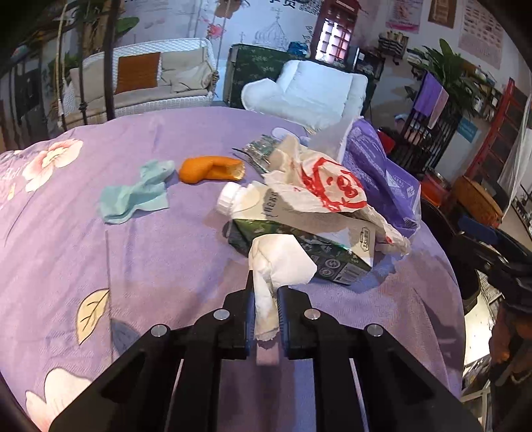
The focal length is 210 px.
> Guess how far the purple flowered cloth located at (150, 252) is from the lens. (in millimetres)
Maybe 155 millimetres.
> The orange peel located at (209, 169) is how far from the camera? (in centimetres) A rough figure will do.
23 centimetres from the camera.
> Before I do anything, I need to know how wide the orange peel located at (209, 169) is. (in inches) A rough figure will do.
Best guess: 1 inch.
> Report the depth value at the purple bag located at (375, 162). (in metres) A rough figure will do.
0.16 metres or so.
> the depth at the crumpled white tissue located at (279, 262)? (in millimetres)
It's 109 millimetres away.
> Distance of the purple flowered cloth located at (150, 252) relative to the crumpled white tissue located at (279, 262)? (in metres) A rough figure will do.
Just about 0.12 metres.
